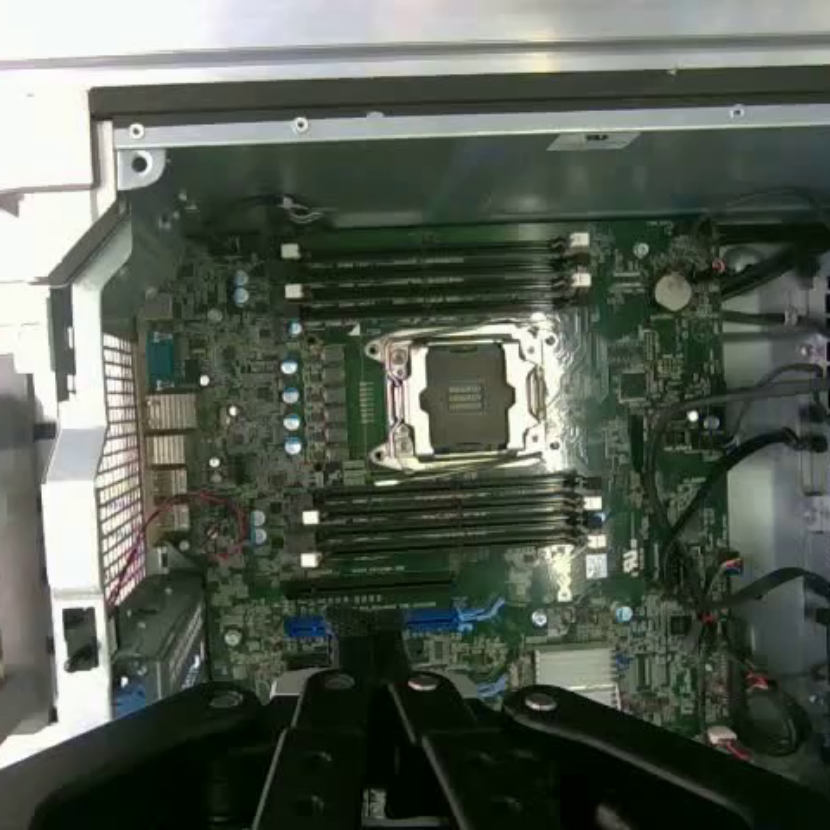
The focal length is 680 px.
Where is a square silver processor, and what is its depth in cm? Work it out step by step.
Location: (464, 388)
Opposite edges: (386, 398), (547, 389)
Size in the image = sqrt((547 - 386)^2 + (398 - 389)^2) = 161 px
True size: about 8.5 cm
Depth = focal length * true size / size in the image = 680 * 8.5 / 161 = 35.9 cm
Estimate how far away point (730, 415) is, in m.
0.36
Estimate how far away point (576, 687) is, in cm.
36.1
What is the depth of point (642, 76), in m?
0.21
